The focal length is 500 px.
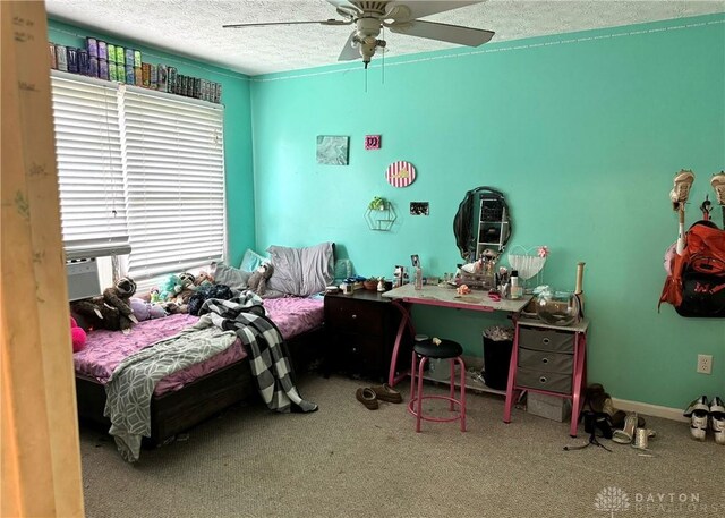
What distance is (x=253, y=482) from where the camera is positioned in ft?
8.11

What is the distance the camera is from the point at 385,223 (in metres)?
4.11

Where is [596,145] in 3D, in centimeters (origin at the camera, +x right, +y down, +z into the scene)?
(153, -74, 326)

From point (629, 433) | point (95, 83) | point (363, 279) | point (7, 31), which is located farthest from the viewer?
point (363, 279)

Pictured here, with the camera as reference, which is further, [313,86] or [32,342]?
[313,86]

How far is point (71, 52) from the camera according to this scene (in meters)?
3.23

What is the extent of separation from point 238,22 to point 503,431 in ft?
9.85

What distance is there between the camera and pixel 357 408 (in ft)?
10.8

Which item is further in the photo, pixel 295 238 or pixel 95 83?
pixel 295 238

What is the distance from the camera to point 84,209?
11.2 feet

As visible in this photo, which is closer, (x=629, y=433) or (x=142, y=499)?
(x=142, y=499)

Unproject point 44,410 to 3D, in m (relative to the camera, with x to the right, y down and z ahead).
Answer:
(-0.52, 0.25, 0.81)

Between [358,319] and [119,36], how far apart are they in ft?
8.63

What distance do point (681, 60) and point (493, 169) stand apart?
50.0 inches

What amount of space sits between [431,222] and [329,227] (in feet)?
3.18

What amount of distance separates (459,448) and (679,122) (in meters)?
2.35

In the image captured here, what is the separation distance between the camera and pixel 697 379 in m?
3.10

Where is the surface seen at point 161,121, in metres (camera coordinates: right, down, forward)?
(-1.59, -1.08, 3.93)

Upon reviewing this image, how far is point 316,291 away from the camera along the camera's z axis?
4207 millimetres

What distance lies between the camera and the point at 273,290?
428 centimetres

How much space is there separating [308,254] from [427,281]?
1.12 meters

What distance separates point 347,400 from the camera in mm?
3410

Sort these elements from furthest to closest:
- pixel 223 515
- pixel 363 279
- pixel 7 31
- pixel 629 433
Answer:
pixel 363 279
pixel 629 433
pixel 223 515
pixel 7 31
